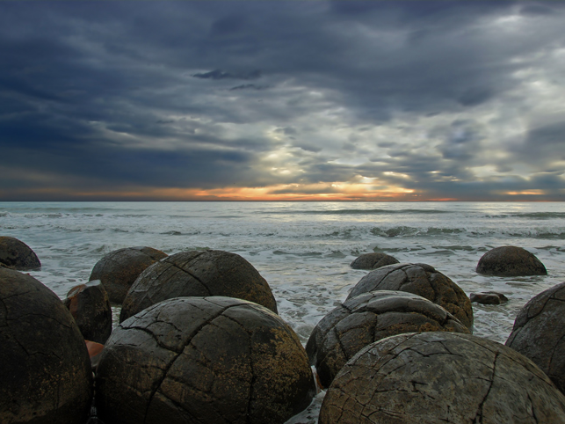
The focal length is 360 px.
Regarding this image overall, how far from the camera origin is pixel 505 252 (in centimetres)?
992

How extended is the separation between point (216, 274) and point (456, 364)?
302 cm

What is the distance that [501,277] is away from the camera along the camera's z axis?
9.40 meters

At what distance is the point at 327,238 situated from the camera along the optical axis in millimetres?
19333

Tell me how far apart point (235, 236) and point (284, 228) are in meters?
4.61

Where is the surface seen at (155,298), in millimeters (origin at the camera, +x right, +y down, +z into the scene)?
(-1508, 1036, 4364)

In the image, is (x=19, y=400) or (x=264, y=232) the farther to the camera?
(x=264, y=232)

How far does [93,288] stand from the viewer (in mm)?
4655

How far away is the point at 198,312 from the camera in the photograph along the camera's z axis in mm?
2845

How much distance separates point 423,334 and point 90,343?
3.05 m

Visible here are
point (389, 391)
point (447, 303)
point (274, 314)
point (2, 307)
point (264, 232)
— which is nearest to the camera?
point (389, 391)

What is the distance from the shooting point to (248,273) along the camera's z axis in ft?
15.4

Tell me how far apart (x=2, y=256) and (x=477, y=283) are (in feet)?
40.3

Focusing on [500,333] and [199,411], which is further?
[500,333]

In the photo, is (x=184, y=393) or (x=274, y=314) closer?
(x=184, y=393)

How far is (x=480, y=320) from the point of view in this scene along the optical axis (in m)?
5.98

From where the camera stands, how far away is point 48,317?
8.32 ft

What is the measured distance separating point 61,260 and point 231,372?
11609mm

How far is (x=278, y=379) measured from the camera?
275 cm

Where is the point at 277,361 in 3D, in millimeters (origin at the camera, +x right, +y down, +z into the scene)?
(-39, 1143, 2775)

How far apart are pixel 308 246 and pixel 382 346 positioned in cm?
1340

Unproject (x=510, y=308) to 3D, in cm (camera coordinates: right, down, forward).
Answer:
(421, 178, 667)

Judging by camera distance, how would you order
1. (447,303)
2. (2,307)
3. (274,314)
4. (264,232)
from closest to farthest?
(2,307), (274,314), (447,303), (264,232)
